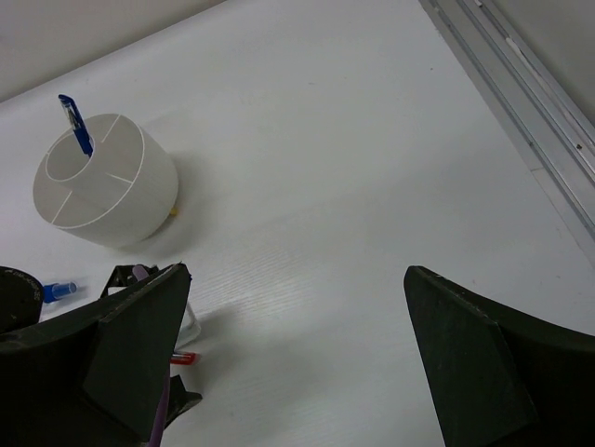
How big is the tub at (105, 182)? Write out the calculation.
True size ≈ 14.7 cm
Opposite edges: (86, 240), (128, 117)
Size in pixels = √((128 - 86)² + (240 - 117)²) = 130 px
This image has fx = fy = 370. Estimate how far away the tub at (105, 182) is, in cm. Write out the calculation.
Depth = focal length · true size / size in pixels = 370 · 14.7 / 130 = 41.8 cm
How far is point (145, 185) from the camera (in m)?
0.397
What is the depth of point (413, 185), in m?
0.401
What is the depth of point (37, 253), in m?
0.502
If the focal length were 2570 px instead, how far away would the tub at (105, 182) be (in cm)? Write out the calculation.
Depth = focal length · true size / size in pixels = 2570 · 14.7 / 130 = 290.6 cm
